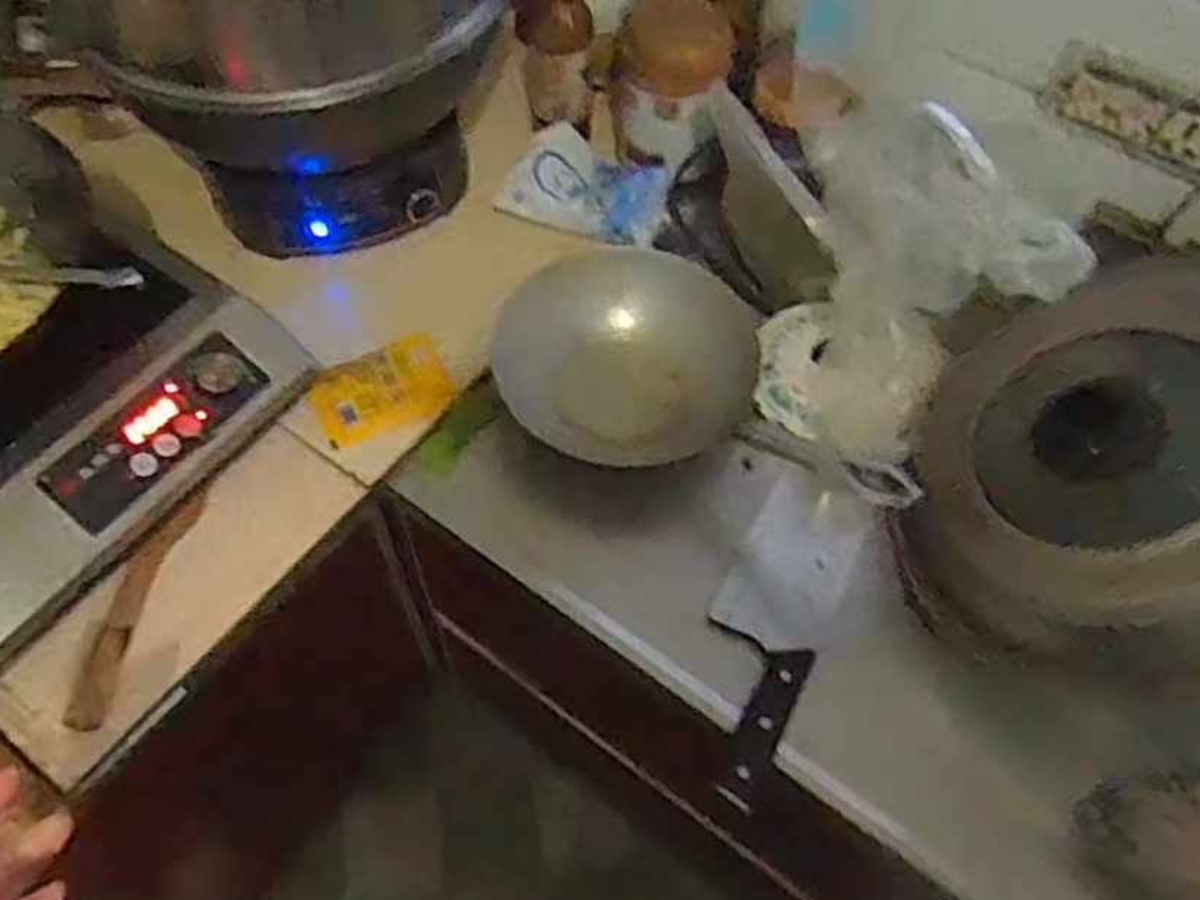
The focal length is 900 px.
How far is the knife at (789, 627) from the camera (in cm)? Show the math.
Opposite edges: (862, 499), (717, 791)
Real size parallel to the image plane ≈ 24.3 cm
Size in the image = √((862 − 717)² + (791 − 499)²) = 326 px
Depth = focal length × real size ÷ size in the image = 900 × 24.3 ÷ 326 = 67.1 cm
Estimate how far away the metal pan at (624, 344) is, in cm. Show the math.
Opposite edges: (488, 358), (759, 358)
Real size parallel to the image plane ≈ 23.4 cm
Size in the image = 759 − 488 = 271 px
Depth = focal length × real size ÷ size in the image = 900 × 23.4 ÷ 271 = 77.7 cm
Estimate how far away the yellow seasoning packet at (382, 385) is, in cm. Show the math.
Opposite edges: (318, 419), (446, 367)
Real size parallel to the image plane ≈ 11.7 cm
Size in the image = √((446 − 318)² + (419 − 367)²) = 138 px
Depth = focal length × real size ÷ size in the image = 900 × 11.7 ÷ 138 = 76.3 cm
